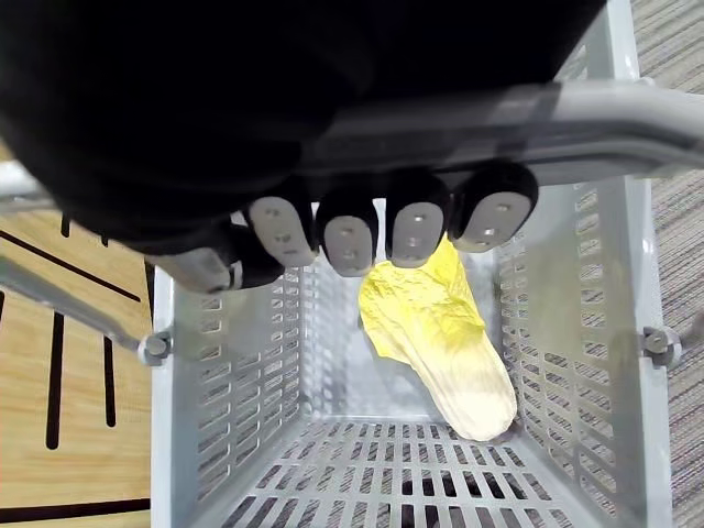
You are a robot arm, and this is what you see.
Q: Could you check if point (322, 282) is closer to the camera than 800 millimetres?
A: yep
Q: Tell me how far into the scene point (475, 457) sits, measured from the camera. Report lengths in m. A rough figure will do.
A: ~0.25 metres
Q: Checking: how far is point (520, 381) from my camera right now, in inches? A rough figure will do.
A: ~10 inches
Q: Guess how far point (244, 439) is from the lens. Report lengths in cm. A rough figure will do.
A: ~24 centimetres
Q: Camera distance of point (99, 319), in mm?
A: ~149 millimetres
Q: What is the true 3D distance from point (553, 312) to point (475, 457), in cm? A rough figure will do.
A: ~13 centimetres
